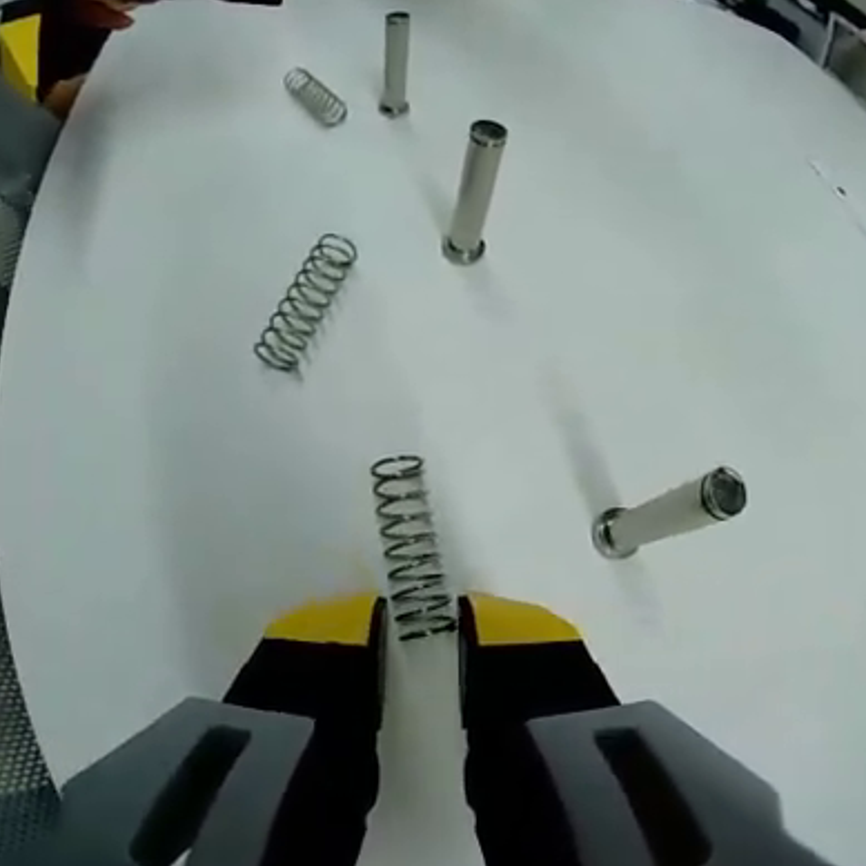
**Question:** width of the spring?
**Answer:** Around 15 mm.

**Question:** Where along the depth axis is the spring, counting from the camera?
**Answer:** Around 131 mm.

